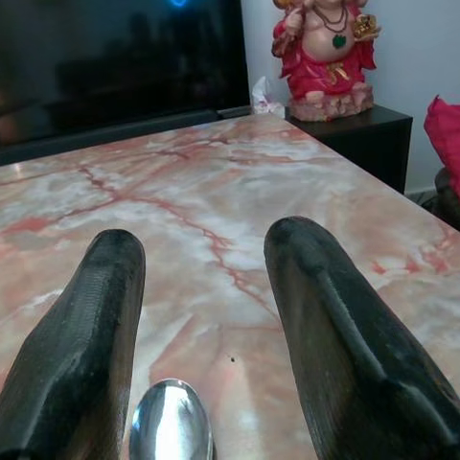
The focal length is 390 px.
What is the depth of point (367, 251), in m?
0.303
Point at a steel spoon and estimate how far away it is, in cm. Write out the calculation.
Pixel: (170, 422)
Opposite edges: (133, 419), (208, 419)
Apparent span = 208 - 133 = 75 px
Physical span: about 3.6 cm
Distance = focal length * physical span / apparent span = 390 * 3.6 / 75 = 18.7 cm
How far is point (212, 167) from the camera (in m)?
0.539
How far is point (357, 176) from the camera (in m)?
0.424
